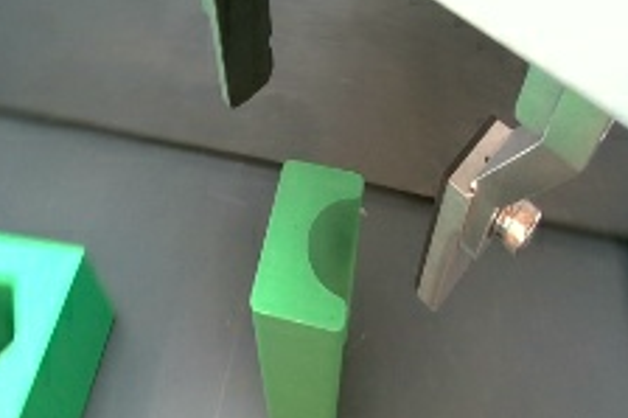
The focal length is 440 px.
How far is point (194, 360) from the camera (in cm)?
26.0
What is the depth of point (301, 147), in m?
0.316
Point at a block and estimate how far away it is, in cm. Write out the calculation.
Pixel: (301, 298)
Edge pixels: (253, 297), (348, 309)
Span in pixels = sqrt((348 - 253)**2 + (309 - 297)**2) = 96 px
True span ~ 3.5 cm
Depth = focal length * true span / span in pixels = 440 * 3.5 / 96 = 16.0 cm
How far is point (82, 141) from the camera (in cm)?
34.0
